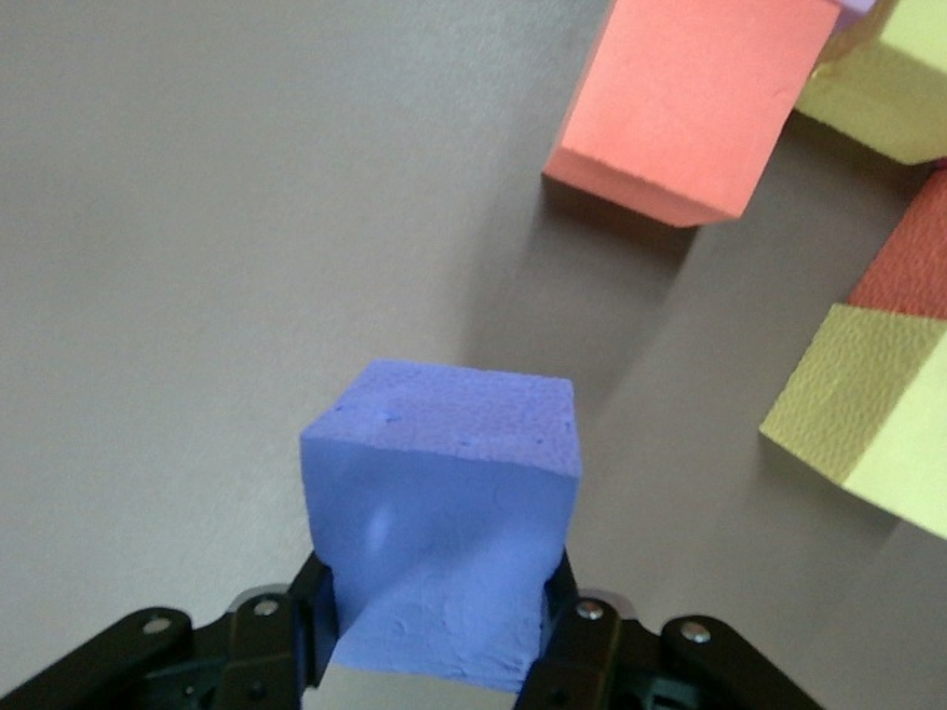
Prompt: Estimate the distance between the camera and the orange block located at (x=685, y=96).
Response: About 16.3 cm.

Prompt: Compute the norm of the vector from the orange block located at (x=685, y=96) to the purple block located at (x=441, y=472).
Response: Around 12.7 cm, point to point.

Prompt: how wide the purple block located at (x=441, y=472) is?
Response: Probably around 5.7 cm.

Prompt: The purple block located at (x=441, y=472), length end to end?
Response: I'd put the purple block located at (x=441, y=472) at 8.1 cm.

